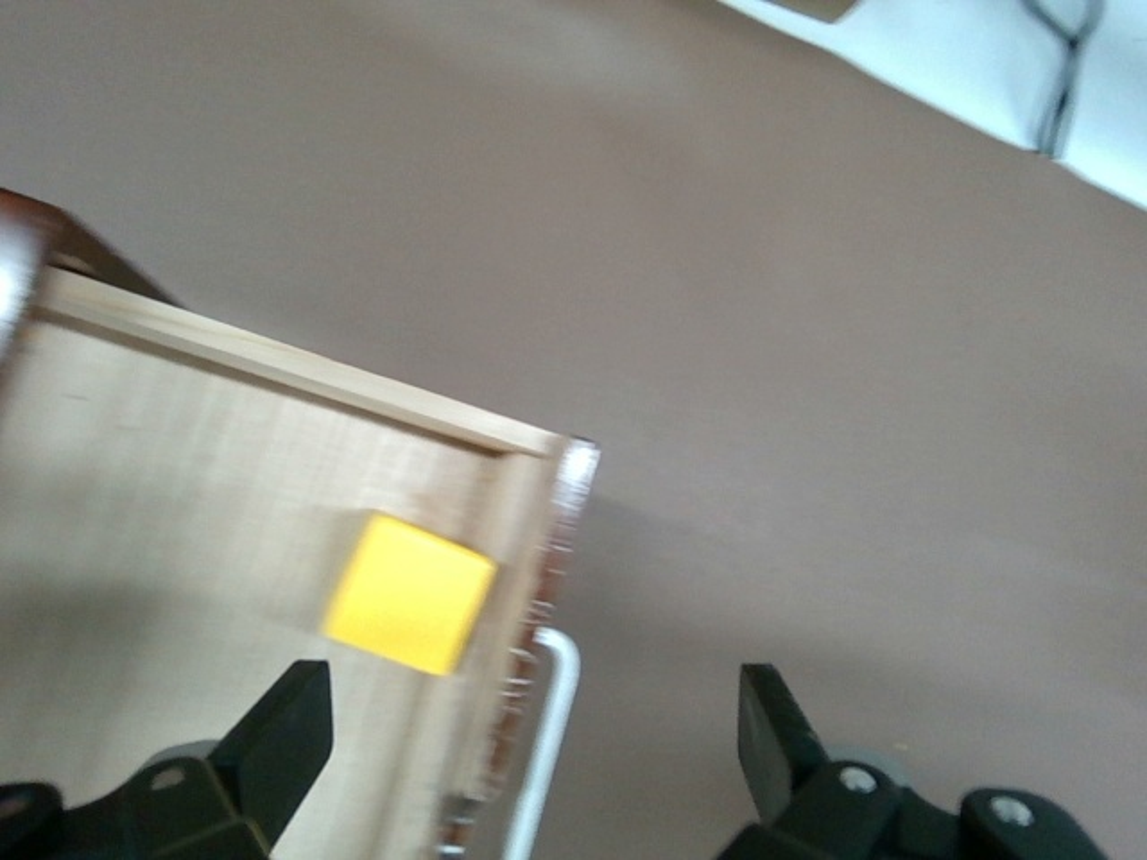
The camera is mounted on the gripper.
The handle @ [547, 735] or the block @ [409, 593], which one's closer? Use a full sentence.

Of the two, the block @ [409, 593] and the handle @ [547, 735], the one nearest the camera is the block.

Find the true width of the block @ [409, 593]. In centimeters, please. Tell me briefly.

The block @ [409, 593] is approximately 5.3 cm in width.

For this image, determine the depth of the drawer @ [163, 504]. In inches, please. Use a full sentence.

Along the camera's viewing axis, the drawer @ [163, 504] is 11.1 in out.

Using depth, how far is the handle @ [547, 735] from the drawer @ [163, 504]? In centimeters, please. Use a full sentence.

The segment joining the handle @ [547, 735] and the drawer @ [163, 504] has a length of 26.7 cm.

